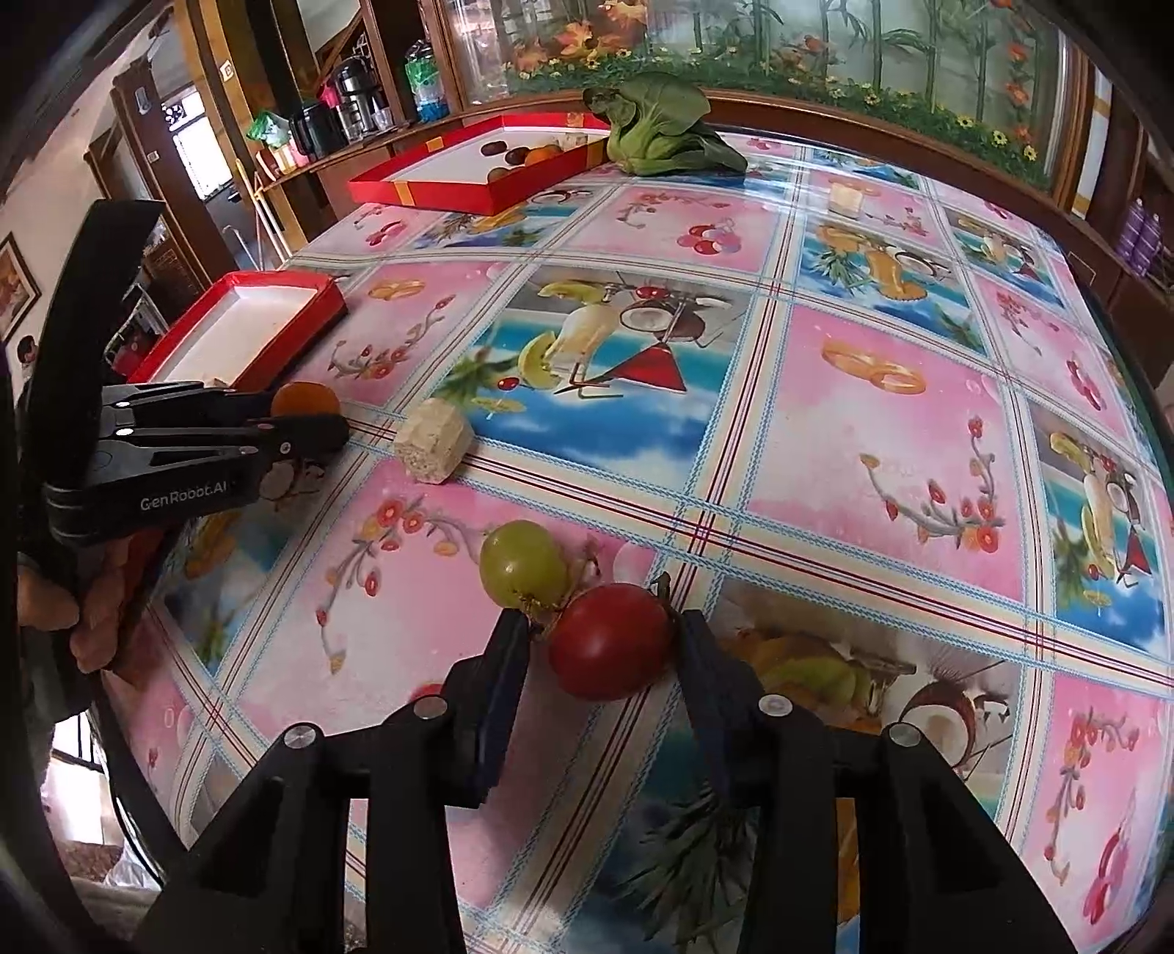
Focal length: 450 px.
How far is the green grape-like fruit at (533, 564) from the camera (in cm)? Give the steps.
Real span ≈ 2.5 cm
Edge pixels: (479, 564), (566, 564)
Span in the image = 566 - 479 = 87 px
Distance = focal length * real span / span in the image = 450 * 2.5 / 87 = 12.9 cm
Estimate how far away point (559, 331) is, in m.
0.21
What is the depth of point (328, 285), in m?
0.23
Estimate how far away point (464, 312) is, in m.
0.23
